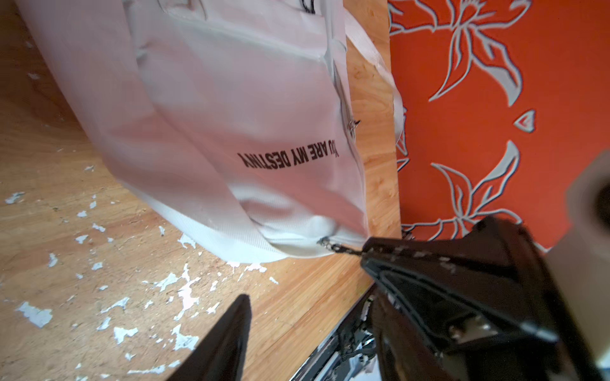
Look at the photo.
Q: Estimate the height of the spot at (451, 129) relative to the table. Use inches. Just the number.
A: 4.3
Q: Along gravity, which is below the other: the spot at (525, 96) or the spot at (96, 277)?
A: spot at (96, 277)
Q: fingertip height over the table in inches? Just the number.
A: 6.6
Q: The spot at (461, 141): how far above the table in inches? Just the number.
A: 5.1
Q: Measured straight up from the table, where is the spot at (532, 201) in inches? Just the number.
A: 10.4
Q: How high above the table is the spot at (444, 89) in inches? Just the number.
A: 3.8
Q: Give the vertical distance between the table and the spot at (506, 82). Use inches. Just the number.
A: 8.5
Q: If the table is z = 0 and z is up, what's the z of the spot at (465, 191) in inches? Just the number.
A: 5.5
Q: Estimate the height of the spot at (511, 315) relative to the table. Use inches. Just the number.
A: 9.1
